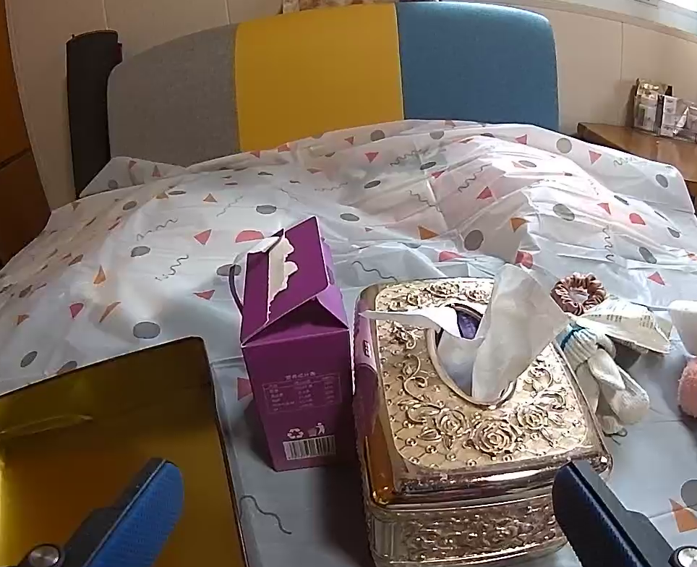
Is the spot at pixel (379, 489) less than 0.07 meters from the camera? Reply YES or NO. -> NO
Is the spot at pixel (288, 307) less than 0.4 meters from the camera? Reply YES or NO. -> YES
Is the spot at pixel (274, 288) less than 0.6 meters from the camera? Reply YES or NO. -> YES
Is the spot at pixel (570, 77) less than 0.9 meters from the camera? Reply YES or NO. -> NO
